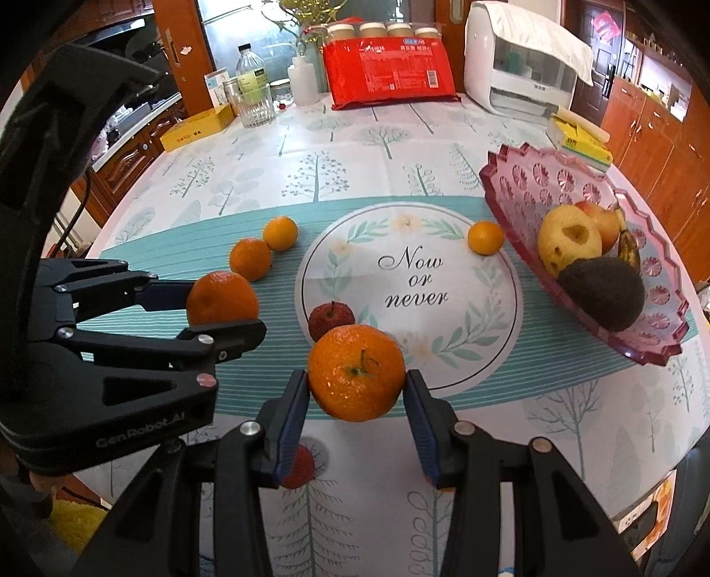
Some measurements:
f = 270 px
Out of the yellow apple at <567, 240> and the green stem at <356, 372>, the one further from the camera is the yellow apple.
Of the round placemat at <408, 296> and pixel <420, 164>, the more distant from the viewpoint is pixel <420, 164>.
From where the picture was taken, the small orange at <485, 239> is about 219 mm away.
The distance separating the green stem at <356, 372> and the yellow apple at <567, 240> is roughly 211 mm.
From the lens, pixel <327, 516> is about 141 mm away.
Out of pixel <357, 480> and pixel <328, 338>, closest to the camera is pixel <328, 338>.
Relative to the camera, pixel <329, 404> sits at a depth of 105 mm.
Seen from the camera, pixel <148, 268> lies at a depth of 270 mm.
